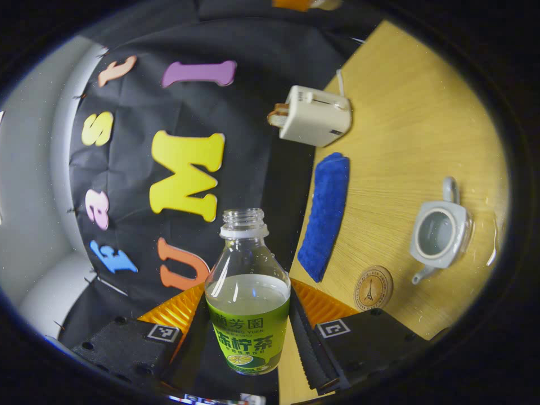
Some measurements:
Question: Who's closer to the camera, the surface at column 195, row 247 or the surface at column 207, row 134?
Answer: The surface at column 207, row 134.

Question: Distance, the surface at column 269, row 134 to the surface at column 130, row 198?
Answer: 58.9 cm.

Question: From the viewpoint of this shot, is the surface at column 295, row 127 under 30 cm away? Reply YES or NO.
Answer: NO.

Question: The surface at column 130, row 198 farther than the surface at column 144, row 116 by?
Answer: 7.1 cm.

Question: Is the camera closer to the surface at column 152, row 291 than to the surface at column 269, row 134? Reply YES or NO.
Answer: NO.

